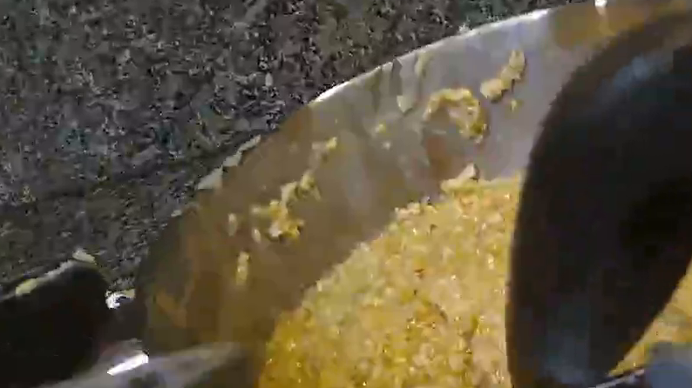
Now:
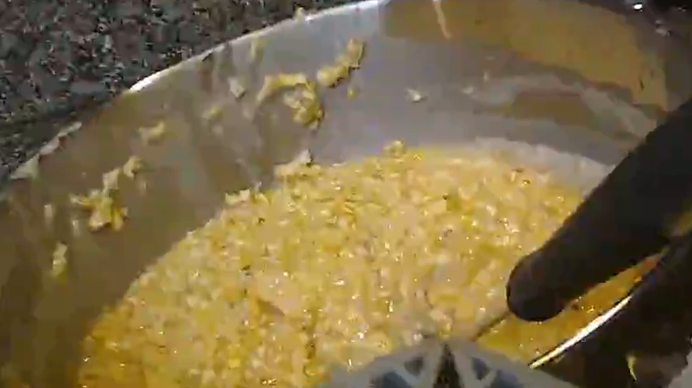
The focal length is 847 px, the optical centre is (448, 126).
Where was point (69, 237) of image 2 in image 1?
[250, 246]
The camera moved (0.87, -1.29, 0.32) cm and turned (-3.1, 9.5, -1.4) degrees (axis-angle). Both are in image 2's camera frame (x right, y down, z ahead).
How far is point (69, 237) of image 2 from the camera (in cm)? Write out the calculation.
Same point in image 1: (250, 246)
Lens distortion: too large to triangulate
Depth ≈ 25.8 cm
